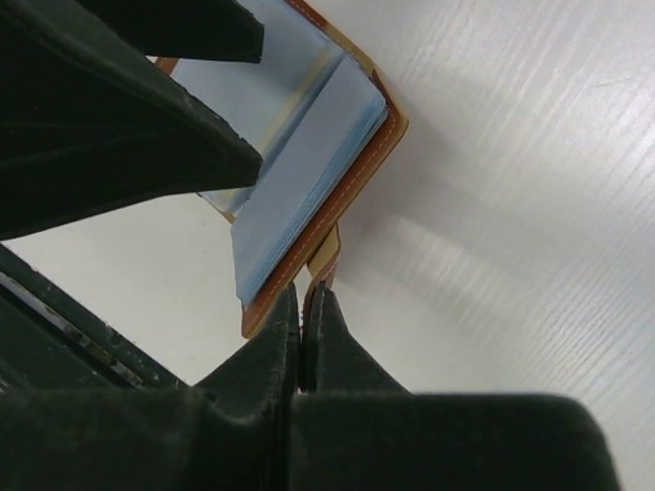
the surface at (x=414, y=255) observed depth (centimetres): 22.8
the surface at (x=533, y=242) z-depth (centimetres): 21.0
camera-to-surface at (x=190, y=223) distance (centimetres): 26.4
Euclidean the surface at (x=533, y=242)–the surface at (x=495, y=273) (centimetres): 2.0
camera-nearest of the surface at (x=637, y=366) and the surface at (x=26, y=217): surface at (x=26, y=217)
